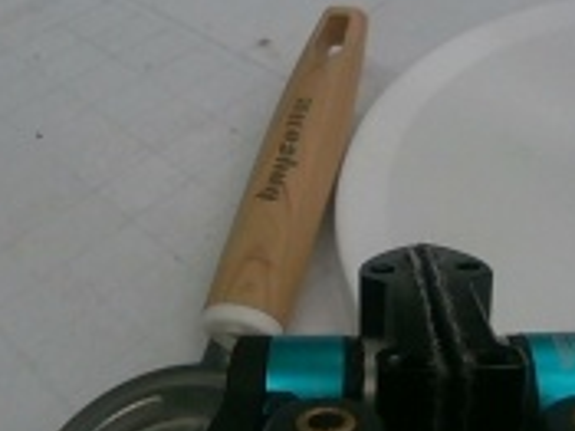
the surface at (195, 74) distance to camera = 26.9cm.
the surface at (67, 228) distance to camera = 21.7cm.
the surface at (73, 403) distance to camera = 17.3cm.
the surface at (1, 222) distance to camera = 22.2cm.
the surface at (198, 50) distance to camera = 28.0cm.
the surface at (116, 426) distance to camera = 16.2cm.
